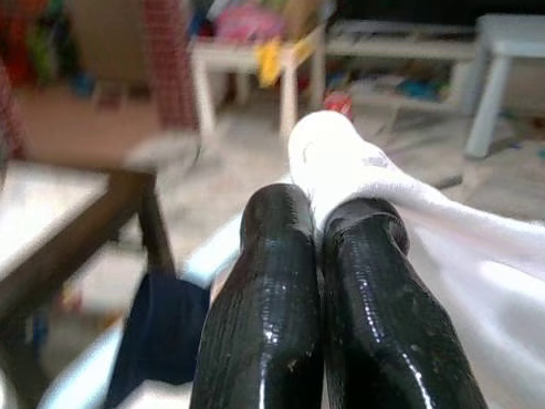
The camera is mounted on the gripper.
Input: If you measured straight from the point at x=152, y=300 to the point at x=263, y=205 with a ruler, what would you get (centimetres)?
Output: Around 22.1 centimetres
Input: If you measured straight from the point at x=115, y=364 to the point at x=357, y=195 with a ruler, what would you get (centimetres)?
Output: Around 23.4 centimetres
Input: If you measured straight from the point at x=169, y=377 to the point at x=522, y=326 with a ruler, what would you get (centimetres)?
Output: Around 22.5 centimetres
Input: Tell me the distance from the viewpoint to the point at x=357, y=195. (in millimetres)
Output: Around 85 millimetres
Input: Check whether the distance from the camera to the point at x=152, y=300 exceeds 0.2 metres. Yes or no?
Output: Yes
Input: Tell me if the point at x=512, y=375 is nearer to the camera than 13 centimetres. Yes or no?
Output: Yes
